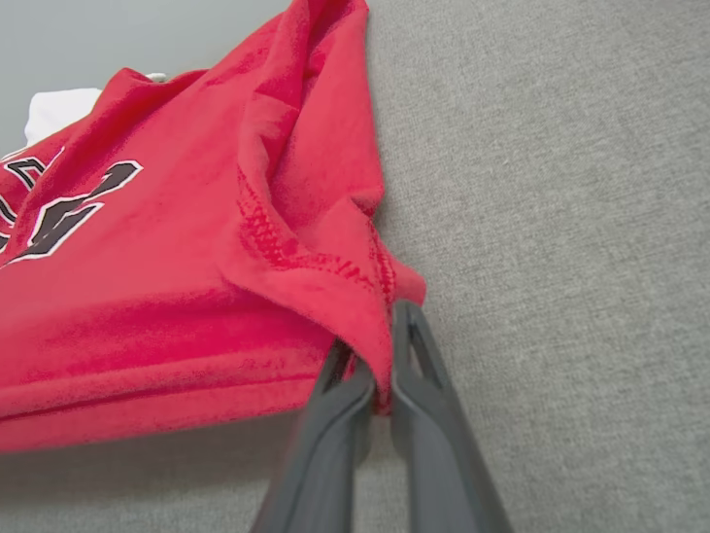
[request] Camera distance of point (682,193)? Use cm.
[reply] 14.6 centimeters
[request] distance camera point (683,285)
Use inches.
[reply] 5.1 inches
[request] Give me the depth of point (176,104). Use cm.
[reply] 31.7 centimeters
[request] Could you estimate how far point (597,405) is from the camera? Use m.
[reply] 0.122 meters
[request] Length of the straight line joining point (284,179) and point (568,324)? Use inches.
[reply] 5.2 inches
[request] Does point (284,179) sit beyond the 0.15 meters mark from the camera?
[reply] Yes
